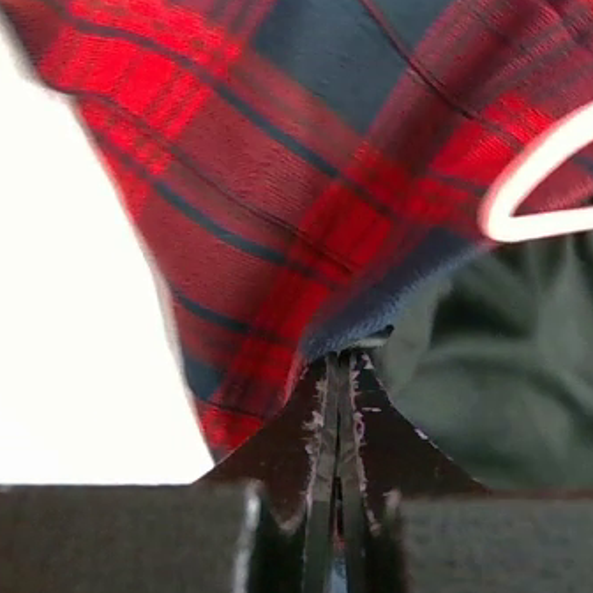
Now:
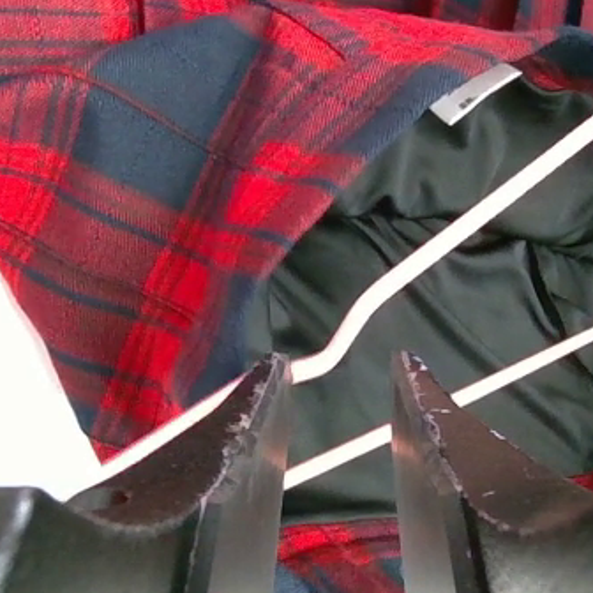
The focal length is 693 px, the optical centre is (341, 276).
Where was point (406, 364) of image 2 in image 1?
moved
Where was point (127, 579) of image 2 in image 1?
on the gripper
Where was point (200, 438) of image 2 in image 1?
on the gripper
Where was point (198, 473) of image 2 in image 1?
on the gripper
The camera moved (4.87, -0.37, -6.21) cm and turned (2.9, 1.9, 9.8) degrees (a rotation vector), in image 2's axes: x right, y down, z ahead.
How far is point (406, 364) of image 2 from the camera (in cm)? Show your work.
Match in image 1: it moved, so can't triangulate
Depth ~ 13.2 cm
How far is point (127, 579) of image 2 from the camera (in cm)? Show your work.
Match in image 1: it moves with the camera, so can't triangulate
Depth ~ 4.8 cm
